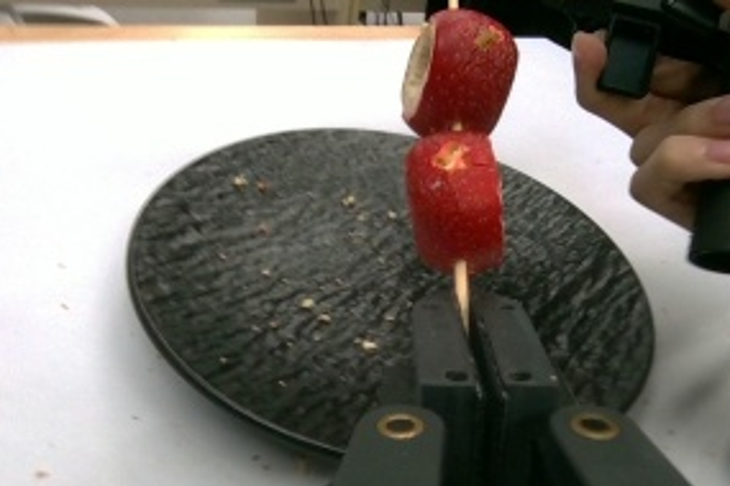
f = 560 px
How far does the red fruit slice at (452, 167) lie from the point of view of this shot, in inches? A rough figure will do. Approx. 4 inches
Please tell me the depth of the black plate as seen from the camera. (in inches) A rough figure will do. Approx. 9 inches
